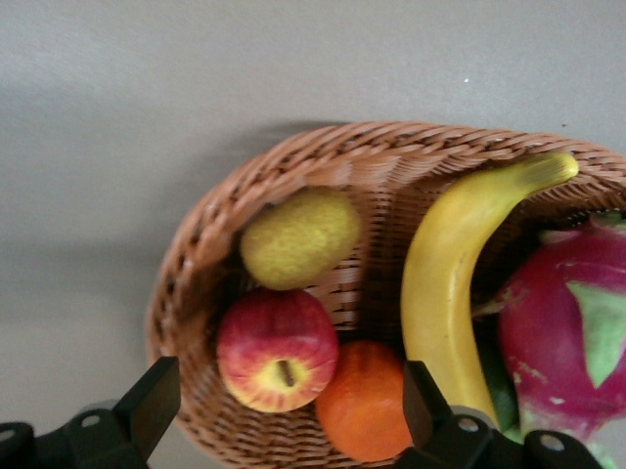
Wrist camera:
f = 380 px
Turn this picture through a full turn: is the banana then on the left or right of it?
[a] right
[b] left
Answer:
[a] right
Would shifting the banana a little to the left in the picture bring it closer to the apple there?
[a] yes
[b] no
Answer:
[a] yes
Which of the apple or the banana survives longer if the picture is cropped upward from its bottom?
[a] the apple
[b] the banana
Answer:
[b] the banana
